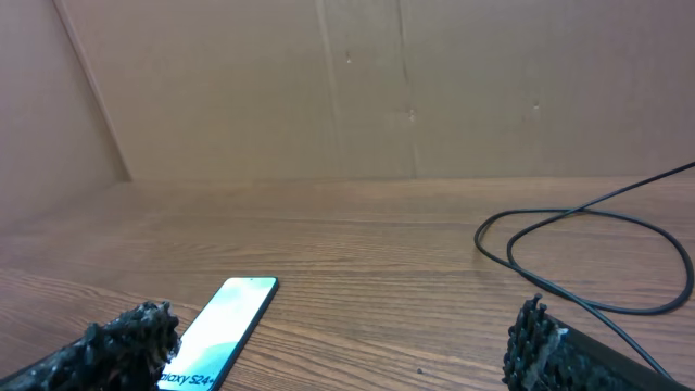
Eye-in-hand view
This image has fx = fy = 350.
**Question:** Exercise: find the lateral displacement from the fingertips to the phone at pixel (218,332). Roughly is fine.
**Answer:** 13 cm left

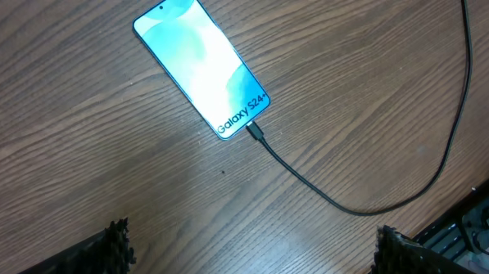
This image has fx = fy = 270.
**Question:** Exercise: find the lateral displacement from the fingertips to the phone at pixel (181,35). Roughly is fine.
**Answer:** 8 cm left

